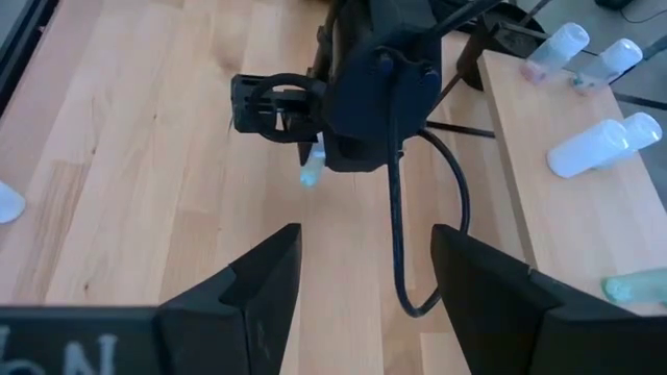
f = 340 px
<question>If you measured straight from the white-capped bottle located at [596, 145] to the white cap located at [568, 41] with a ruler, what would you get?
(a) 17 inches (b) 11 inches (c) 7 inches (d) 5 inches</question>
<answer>(d)</answer>
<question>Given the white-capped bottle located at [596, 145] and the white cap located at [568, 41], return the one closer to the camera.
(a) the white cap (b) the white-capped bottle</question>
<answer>(b)</answer>
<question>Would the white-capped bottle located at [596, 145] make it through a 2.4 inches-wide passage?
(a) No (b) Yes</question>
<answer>(b)</answer>
